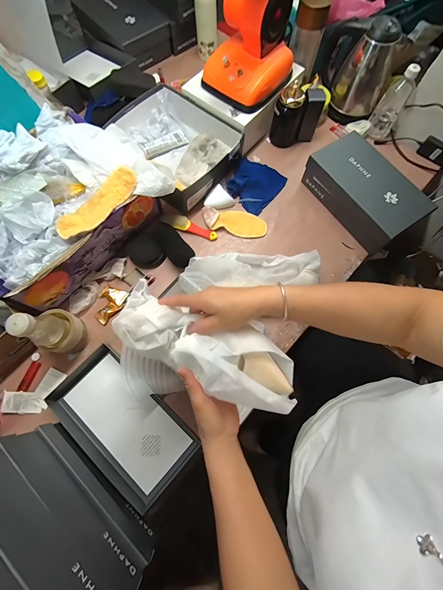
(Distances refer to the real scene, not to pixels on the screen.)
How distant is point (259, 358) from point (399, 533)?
21.2 centimetres

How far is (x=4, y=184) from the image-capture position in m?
0.566

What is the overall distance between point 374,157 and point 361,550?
0.782m

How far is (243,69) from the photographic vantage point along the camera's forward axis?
0.676m

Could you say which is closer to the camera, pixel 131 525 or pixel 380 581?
pixel 380 581

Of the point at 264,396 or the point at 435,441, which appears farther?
the point at 264,396

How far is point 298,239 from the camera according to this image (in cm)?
73.2

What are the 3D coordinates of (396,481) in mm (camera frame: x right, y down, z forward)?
(148, 158, 227)

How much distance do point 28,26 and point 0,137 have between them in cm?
41.3

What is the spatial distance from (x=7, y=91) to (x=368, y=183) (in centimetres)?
83.5

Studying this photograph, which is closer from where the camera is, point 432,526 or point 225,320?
point 432,526

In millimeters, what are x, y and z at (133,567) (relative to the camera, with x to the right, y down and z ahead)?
(-135, 422, 416)

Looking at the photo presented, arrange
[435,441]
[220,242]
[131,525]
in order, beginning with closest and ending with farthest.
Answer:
[435,441] → [131,525] → [220,242]

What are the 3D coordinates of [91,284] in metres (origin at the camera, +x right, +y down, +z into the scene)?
(-0.322, -0.026, 0.668)

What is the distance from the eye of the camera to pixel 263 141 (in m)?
0.828

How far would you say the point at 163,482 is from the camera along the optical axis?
57.0cm

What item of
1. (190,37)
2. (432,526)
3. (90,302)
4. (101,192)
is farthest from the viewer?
(190,37)

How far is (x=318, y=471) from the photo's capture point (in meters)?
0.344

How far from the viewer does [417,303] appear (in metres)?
0.327

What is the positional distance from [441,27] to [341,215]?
57.1 cm

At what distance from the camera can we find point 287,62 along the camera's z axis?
72.1 cm

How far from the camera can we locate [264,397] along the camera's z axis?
1.142 feet

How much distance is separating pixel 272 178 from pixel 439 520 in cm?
77.7
